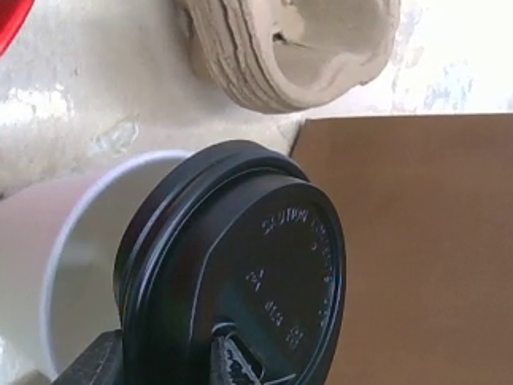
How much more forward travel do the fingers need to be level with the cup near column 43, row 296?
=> 20 mm
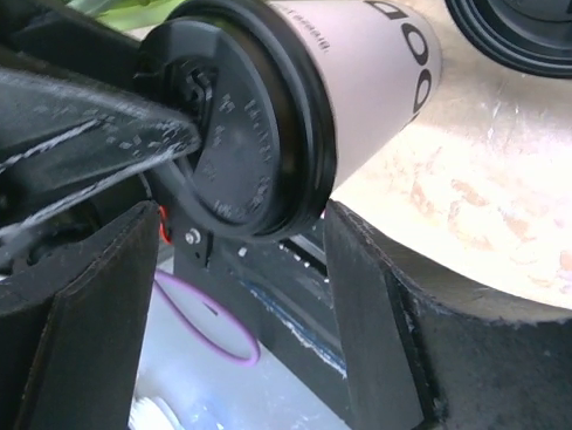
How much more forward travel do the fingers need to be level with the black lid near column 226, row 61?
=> 26 mm
